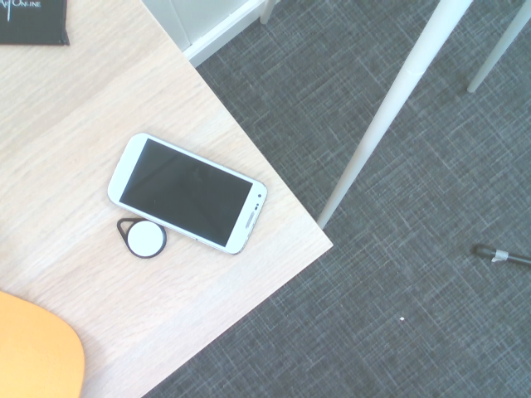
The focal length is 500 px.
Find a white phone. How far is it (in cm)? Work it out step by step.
Location: (188, 193)
Opposite edges: (118, 163), (256, 223)
Apparent size = √((256 − 118)² + (223 − 163)²) = 150 px
True size ≈ 12.6 cm
Depth = focal length × true size / apparent size = 500 × 12.6 / 150 = 42.0 cm
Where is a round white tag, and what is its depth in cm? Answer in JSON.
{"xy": [146, 238], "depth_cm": 42.2}
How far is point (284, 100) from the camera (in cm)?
115.0
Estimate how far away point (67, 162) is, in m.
0.430
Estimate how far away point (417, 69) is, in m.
0.418
